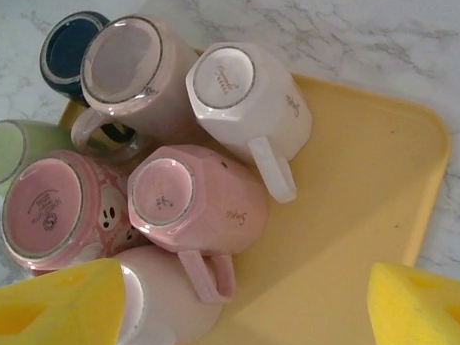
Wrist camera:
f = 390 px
**Question:** If the white mug seen at (247, 100) drifted to the left in the image, would it gain clearance from the navy mug seen at (67, 42)?
**Answer:** No

**Question:** To guard the white mug seen at (247, 100) against a sideways collision with the navy mug seen at (67, 42), on which side of the white mug seen at (247, 100) should a bumper go, left or right?
**Answer:** Left

